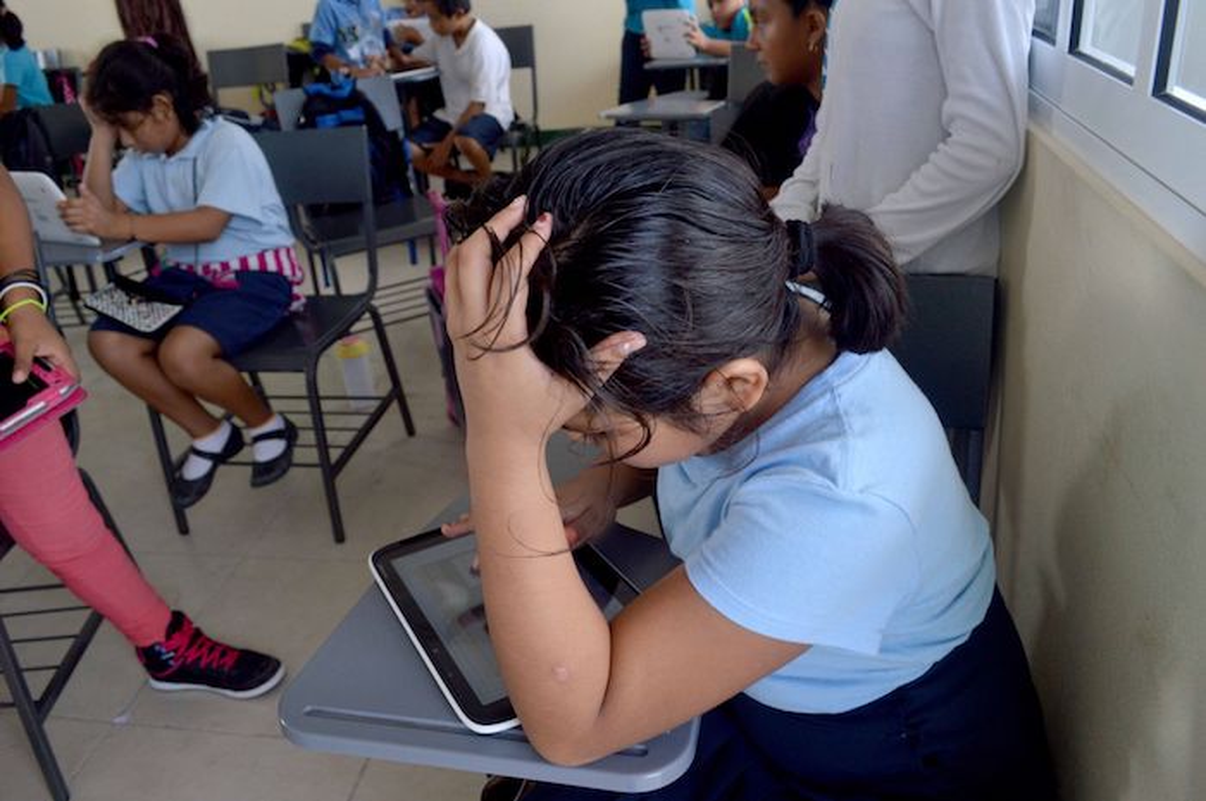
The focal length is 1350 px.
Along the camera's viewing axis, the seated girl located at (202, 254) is 8.7ft out.
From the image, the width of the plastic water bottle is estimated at 0.2ft.
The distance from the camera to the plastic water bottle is 10.1ft.
